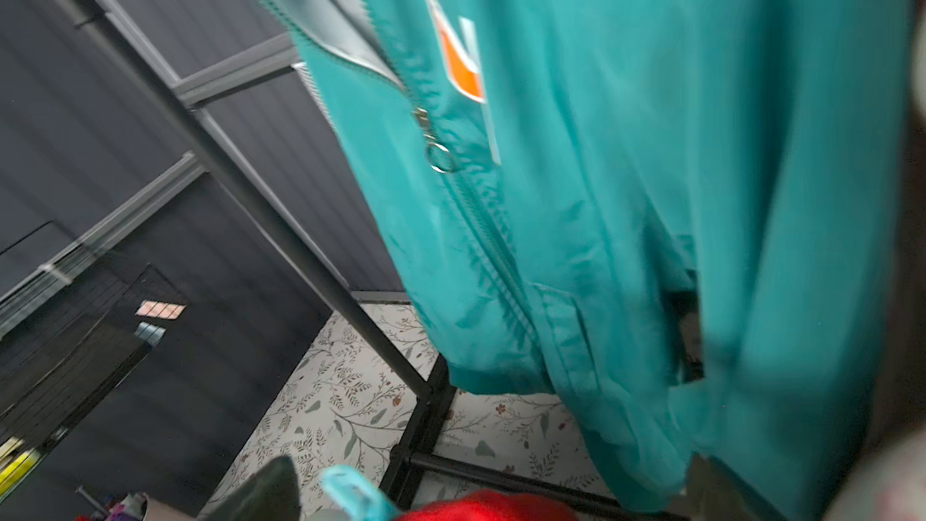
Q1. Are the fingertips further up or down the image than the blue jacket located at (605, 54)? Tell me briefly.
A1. In the image, the fingertips appear further down.

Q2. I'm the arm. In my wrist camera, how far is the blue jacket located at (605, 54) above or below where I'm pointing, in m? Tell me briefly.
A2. 0.078 m up in the tool frame.

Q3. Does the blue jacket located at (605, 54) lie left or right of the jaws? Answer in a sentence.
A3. For the blue jacket located at (605, 54), it's right.

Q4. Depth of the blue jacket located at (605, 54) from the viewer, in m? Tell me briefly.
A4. 0.117 m from the camera.

